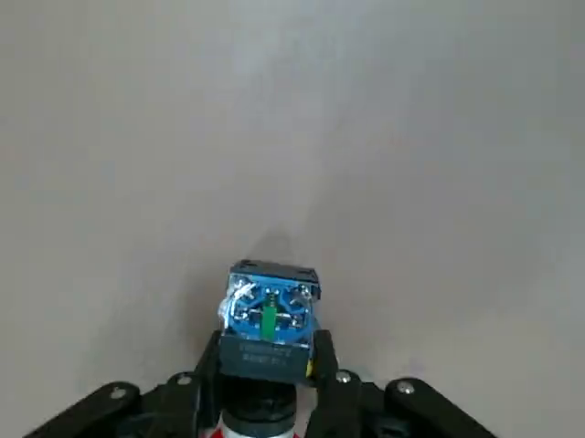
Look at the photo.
lens-to-surface at (526,155) distance:
18 cm.
range the surface at (273,239) to the surface at (355,117):
7 cm.
the surface at (5,168) camera distance:
16 cm.
the surface at (355,117) camera range:
17 cm.
range to the surface at (406,204):
18 cm.
